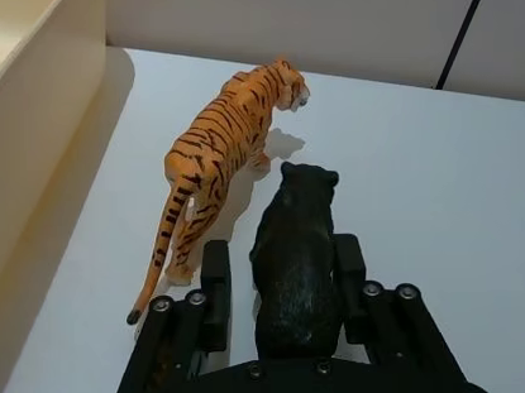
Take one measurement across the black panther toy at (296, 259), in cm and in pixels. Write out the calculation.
Actual size ≈ 2.6 cm
Endpoints: (251, 261), (334, 259)
Apparent size = √((334 − 251)² + (261 − 259)²) = 83 px
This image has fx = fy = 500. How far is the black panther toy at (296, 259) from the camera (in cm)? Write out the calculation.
Depth = focal length × actual size / apparent size = 500 × 2.6 / 83 = 15.7 cm
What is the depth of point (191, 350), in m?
0.130
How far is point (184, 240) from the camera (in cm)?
17.6
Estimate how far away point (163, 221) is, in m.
0.168
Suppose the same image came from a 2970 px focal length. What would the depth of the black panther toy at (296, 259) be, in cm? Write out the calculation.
Depth = focal length × actual size / apparent size = 2970 × 2.6 / 83 = 93.0 cm
